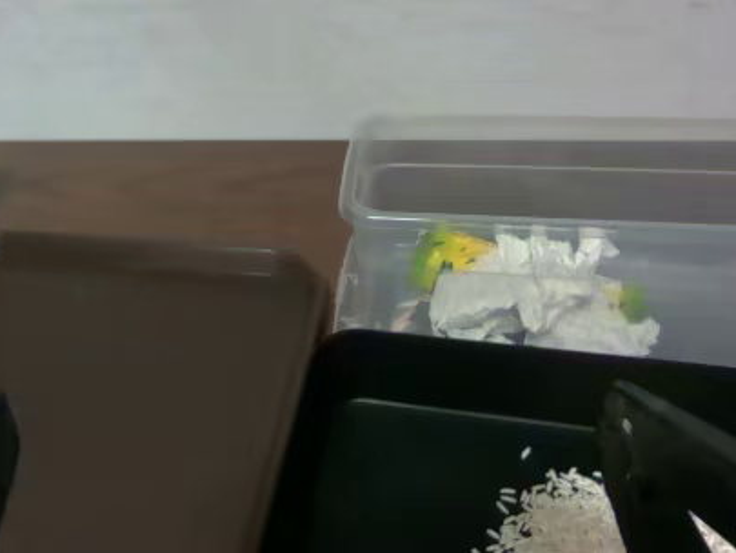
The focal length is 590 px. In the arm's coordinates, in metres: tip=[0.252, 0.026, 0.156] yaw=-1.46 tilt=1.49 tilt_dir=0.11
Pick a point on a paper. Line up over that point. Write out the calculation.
Paper: at (527, 288)
Going straight down, the gripper lands: below the image
Gap right in the image ≈ 0.119 m
Gap up in the image ≈ 0.201 m
Image right, in the arm's axes = (cos(yaw), sin(yaw)) = (cos(-1.46), sin(-1.46)) = (0.111, -0.994)
Image up, in the arm's axes = (-sin(yaw), cos(yaw)) = (0.994, 0.111)
Move = gap right * image right + gap up * image up = 0.119 * (0.111, -0.994) + 0.201 * (0.994, 0.111) = (0.213, -0.096) m
New position = tip + move = (0.252, 0.026) + (0.213, -0.096) = (0.465, -0.070) m
Length of the move = sqrt(0.213^2 + (-0.096)^2) = 0.234 m
Lined up before the move (within 0.02 m)? 0.234 >= 0.02, so no
